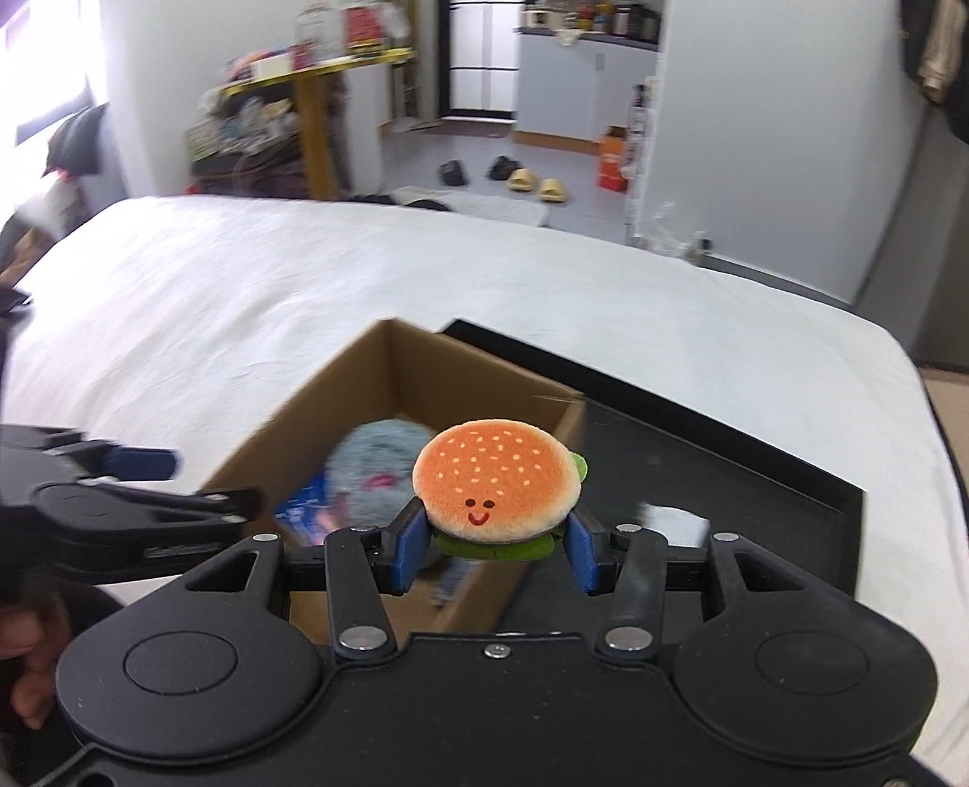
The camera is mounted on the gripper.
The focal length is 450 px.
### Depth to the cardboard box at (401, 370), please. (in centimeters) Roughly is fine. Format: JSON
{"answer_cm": 33}

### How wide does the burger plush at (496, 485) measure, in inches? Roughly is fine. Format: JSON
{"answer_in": 2}

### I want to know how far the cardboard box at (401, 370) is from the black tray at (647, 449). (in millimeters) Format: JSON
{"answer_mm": 208}

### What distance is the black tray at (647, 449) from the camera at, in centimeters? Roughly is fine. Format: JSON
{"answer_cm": 36}

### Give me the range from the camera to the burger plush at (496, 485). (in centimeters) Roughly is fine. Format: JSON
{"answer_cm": 12}

